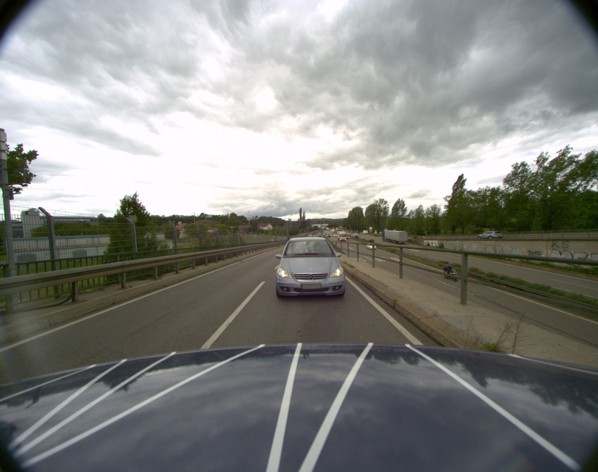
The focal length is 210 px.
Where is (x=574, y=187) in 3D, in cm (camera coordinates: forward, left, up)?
(3822, -4989, 925)

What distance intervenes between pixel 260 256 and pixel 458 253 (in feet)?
146

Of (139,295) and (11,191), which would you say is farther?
(139,295)

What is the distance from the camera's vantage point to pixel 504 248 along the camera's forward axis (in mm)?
36132

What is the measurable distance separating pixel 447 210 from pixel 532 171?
1846 cm

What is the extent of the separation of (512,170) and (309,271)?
2524 inches

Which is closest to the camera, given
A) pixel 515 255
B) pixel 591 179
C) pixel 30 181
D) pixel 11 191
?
pixel 11 191

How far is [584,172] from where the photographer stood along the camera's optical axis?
124ft

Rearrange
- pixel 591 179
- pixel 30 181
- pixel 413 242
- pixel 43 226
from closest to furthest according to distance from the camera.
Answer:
pixel 43 226 < pixel 30 181 < pixel 591 179 < pixel 413 242

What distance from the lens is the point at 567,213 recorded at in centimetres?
3825

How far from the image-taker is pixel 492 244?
127 feet

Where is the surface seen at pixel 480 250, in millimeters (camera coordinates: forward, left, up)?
(41353, -35458, -2381)

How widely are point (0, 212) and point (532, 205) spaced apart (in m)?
64.5

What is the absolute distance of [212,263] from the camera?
44.0ft

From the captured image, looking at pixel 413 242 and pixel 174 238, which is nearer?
pixel 174 238

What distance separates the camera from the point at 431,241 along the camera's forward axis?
2297 inches

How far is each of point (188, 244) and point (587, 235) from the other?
51.1 metres

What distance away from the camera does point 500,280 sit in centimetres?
2100

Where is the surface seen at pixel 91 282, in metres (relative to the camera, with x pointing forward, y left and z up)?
(5.15, 5.14, -1.07)

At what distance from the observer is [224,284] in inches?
309

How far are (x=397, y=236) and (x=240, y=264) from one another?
6393 cm

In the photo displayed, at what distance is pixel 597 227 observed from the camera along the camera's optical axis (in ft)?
102

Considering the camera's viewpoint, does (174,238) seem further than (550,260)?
No
